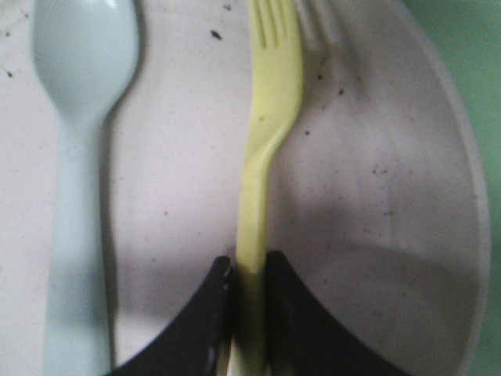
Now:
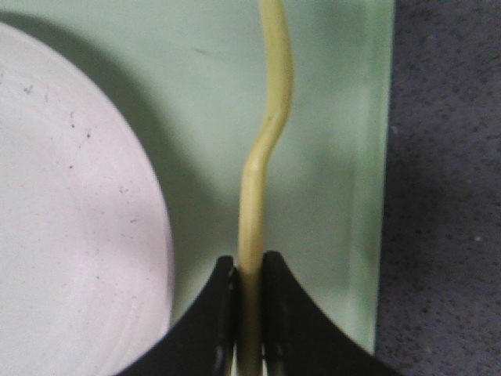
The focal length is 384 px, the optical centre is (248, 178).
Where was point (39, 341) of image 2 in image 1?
hidden
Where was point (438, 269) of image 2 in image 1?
out of view
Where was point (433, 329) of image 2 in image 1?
out of view
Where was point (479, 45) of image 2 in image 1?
out of view
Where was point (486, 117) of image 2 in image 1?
out of view
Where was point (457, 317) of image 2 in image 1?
out of view
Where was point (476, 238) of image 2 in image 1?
out of view
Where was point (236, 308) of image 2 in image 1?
on the gripper
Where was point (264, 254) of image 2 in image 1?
on the gripper
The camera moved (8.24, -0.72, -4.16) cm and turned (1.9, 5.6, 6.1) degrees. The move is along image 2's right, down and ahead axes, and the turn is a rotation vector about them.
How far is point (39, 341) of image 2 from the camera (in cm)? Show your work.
Match in image 1: hidden, so can't triangulate
Depth: about 16.6 cm
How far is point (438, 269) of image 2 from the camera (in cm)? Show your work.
Match in image 1: out of view, so can't triangulate
Depth: about 18.1 cm
